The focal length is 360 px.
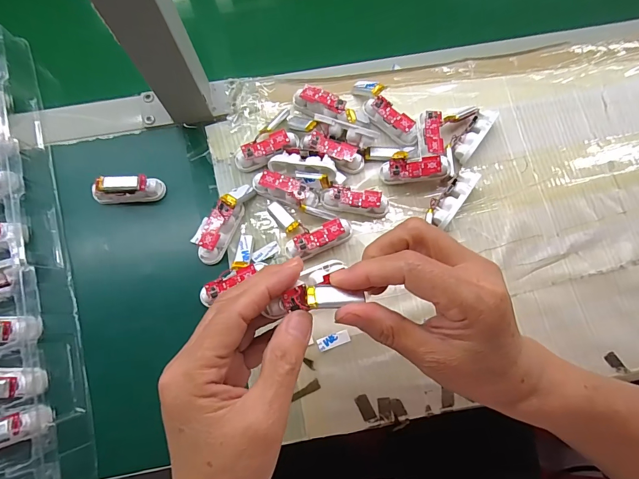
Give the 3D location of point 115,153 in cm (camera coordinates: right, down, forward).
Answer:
(-20.1, -8.4, 35.4)

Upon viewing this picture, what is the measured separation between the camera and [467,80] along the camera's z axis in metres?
0.370

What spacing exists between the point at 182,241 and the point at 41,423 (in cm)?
17.0

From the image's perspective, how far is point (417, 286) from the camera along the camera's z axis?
0.190 m

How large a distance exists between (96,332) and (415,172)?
1.009 ft

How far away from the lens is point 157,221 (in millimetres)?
334

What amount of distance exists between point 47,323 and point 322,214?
9.74 inches

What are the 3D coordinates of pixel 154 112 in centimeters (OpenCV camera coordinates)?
(-16.4, -12.7, 35.7)

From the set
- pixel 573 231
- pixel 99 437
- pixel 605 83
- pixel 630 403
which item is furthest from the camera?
pixel 605 83

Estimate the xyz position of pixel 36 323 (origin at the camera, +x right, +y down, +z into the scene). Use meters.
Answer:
(-0.232, 0.069, 0.294)

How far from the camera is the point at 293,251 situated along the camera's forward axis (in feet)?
1.017

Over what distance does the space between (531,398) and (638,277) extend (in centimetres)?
19.4

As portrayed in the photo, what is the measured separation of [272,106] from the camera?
35.8 centimetres

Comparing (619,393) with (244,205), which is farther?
(244,205)

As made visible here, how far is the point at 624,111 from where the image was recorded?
361 millimetres

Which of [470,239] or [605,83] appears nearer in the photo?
[470,239]

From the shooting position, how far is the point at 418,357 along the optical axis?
20.2cm

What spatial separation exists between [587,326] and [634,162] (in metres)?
0.172

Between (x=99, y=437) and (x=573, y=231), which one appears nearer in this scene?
(x=99, y=437)

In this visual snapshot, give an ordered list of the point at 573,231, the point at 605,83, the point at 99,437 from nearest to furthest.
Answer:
the point at 99,437, the point at 573,231, the point at 605,83

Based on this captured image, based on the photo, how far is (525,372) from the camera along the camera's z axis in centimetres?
21.1

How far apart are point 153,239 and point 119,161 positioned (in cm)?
9.0

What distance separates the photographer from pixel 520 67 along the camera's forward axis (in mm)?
375
